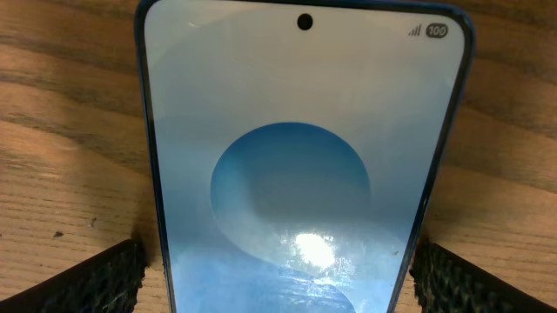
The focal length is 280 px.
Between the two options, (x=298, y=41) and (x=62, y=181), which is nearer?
(x=298, y=41)

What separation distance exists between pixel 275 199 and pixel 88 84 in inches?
2.32

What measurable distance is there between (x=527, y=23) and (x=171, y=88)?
0.289 feet

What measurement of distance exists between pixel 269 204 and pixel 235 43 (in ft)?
0.141

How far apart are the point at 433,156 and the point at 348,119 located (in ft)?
0.084

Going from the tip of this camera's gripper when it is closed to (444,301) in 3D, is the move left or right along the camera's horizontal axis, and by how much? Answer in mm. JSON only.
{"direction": "right", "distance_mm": 48}

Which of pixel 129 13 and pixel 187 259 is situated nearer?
pixel 129 13

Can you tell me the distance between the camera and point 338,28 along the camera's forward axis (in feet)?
0.206

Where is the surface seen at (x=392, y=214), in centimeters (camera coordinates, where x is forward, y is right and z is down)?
(8.1, 3.2, 1.7)

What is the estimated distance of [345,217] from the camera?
81mm

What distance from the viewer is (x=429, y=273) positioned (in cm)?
8.6

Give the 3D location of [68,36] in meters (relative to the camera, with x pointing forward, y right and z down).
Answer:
(0.070, -0.053, -0.030)

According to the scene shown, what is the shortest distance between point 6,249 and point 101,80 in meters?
0.073

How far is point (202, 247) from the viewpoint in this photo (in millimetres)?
86

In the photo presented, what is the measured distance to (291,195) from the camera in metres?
0.079

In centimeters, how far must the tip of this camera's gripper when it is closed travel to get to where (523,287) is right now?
9.0

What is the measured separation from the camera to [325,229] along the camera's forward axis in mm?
83

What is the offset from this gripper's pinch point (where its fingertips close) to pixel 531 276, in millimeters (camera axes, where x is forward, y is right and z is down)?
(4, 90, 9)

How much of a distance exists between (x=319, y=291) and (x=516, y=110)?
0.078 m

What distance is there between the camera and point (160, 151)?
0.075m

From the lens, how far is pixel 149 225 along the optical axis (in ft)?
0.302

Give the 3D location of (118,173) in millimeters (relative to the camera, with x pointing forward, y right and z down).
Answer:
(85, -49, 5)

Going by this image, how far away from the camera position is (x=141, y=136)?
0.080m
